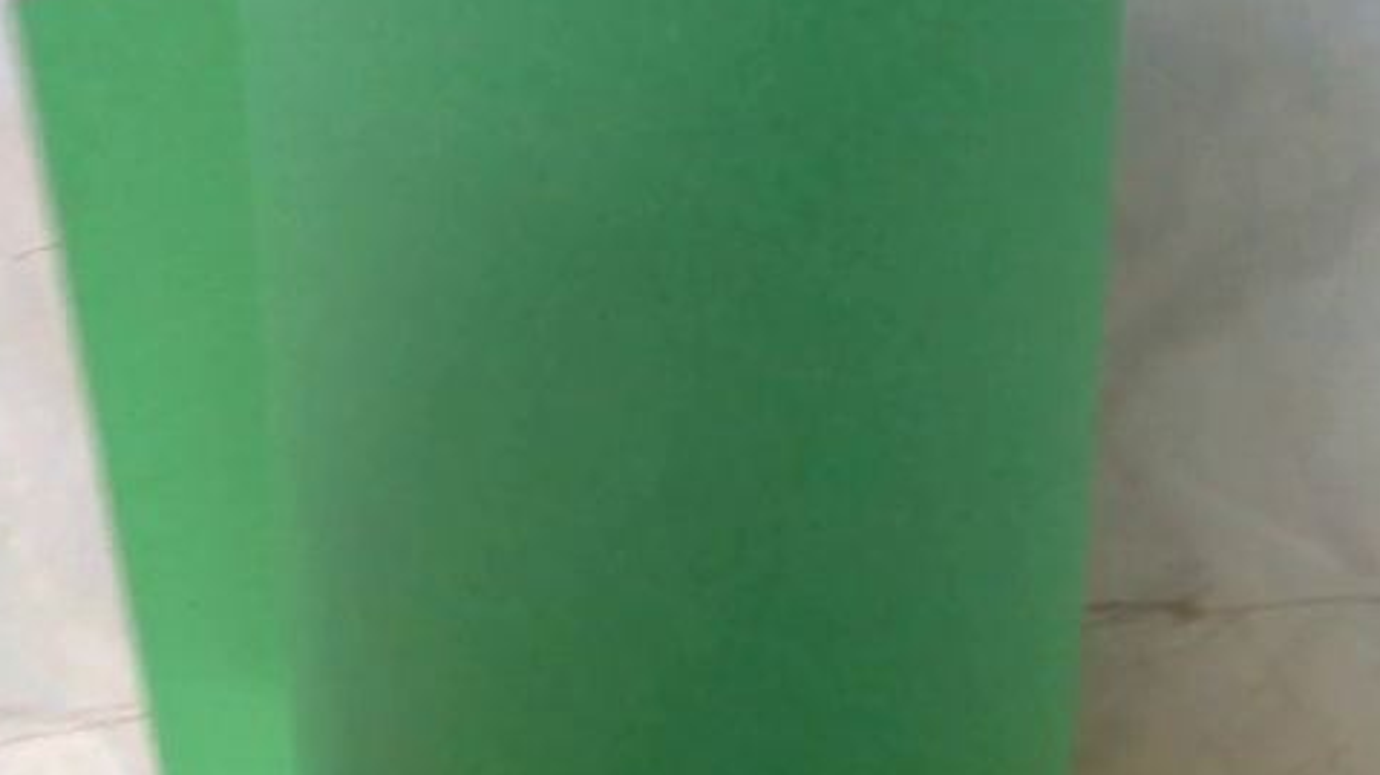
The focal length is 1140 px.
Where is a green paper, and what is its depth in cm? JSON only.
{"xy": [681, 119], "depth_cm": 6.5}
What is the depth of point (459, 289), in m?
0.071
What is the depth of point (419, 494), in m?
0.076
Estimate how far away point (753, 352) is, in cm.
6.7
